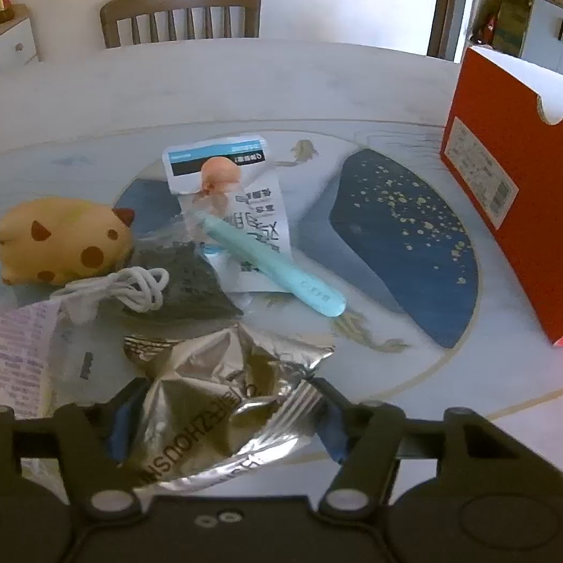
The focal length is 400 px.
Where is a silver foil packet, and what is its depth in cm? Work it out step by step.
Position in the image: (232, 401)
Edge pixels: (143, 408), (321, 405)
Apparent span = √((321 − 143)² + (408 − 405)²) = 178 px
True span ≈ 5.2 cm
Distance = focal length × true span / apparent span = 400 × 5.2 / 178 = 11.7 cm
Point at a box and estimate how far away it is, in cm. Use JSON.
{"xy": [562, 169], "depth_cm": 16.1}
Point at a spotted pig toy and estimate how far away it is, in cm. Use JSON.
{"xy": [47, 239], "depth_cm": 18.6}
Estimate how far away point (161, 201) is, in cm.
26.4
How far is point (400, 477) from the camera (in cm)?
14.1
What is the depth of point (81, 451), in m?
0.069
